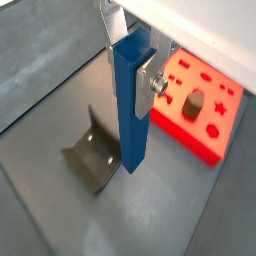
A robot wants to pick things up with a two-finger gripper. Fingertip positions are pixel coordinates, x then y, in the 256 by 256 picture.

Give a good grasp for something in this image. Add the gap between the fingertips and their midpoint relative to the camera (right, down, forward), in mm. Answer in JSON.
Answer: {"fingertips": [[180, 101], [202, 117]], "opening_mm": 64, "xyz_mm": [174, -37, 408]}

